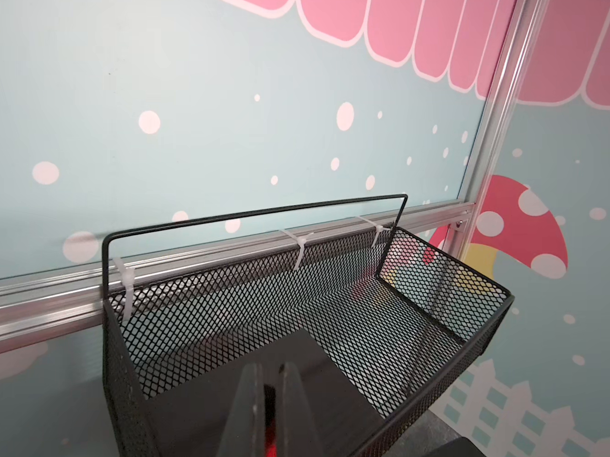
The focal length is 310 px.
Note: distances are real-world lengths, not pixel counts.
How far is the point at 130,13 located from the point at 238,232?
19.0cm

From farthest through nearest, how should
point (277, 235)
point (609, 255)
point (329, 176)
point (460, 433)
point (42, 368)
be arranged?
point (460, 433)
point (609, 255)
point (329, 176)
point (277, 235)
point (42, 368)

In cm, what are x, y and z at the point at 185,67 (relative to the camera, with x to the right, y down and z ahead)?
(-9.2, -11.6, 22.0)

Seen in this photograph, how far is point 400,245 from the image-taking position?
17.17 inches

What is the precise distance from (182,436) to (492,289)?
333 millimetres

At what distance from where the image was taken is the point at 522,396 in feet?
2.19

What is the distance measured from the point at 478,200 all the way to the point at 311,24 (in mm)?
520

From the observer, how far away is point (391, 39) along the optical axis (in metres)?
0.38

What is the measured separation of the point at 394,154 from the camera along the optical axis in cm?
46.8

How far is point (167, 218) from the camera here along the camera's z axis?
248mm

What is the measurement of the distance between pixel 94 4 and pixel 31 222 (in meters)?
0.14

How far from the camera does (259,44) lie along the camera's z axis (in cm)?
25.9

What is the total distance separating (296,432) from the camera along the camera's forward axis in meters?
0.07

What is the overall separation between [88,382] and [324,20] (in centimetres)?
38.0

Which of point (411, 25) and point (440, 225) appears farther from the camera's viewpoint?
point (440, 225)

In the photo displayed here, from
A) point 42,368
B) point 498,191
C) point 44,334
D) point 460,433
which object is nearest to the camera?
point 44,334

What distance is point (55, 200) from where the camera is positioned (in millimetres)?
185

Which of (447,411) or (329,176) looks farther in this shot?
(447,411)

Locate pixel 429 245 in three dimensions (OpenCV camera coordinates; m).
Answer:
(0.151, 0.018, 0.406)

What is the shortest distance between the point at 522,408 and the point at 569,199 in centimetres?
38.5

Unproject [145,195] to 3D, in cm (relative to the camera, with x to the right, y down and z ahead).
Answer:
(-12.7, -2.5, 22.9)

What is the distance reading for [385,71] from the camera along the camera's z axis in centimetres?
39.6

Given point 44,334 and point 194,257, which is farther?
point 194,257
